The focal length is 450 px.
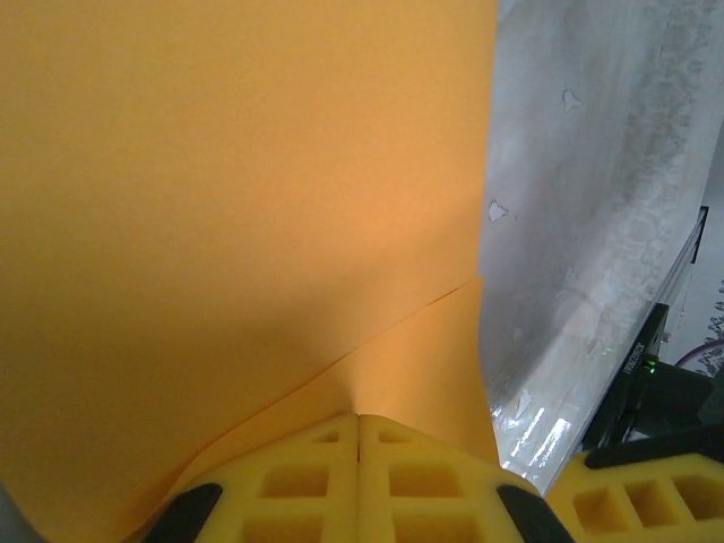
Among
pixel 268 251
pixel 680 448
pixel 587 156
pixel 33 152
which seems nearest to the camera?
pixel 33 152

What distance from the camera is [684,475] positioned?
0.107 metres

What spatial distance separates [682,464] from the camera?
0.358 ft

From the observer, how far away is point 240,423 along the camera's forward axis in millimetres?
72

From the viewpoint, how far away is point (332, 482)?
0.066 metres

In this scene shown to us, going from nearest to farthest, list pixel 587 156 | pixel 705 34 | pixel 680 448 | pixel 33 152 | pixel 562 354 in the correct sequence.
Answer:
pixel 33 152 < pixel 680 448 < pixel 587 156 < pixel 562 354 < pixel 705 34

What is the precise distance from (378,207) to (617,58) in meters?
0.141

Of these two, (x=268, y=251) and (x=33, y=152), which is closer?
(x=33, y=152)

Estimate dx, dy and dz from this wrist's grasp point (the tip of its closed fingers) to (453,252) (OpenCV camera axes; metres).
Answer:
(0.023, -0.040, 0.015)

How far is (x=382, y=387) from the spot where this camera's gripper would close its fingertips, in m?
0.012

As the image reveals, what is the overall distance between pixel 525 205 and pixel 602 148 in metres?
0.071

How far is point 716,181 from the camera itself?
1.719ft

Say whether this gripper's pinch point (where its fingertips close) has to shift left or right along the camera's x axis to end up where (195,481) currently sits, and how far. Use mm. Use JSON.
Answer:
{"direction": "left", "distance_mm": 25}

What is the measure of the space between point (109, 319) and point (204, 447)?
0.026 metres

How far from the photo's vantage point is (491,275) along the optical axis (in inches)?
5.08

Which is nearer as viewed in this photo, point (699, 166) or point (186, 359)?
point (186, 359)

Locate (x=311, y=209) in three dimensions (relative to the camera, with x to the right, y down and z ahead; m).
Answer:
(-0.007, -0.011, 0.072)

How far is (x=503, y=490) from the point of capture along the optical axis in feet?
0.207

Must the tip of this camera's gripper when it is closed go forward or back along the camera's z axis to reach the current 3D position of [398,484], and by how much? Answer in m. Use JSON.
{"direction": "back", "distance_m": 0.020}

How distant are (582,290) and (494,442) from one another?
9.5 cm

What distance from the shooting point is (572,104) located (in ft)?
0.471

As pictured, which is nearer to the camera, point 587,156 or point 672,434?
point 672,434

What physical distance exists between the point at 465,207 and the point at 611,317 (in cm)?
21.5

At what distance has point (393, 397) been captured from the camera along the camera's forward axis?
10.2cm

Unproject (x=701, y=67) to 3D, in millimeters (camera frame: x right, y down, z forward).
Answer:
(230, -138, 292)

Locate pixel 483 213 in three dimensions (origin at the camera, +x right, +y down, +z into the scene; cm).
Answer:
(3.4, -1.6, 11.6)
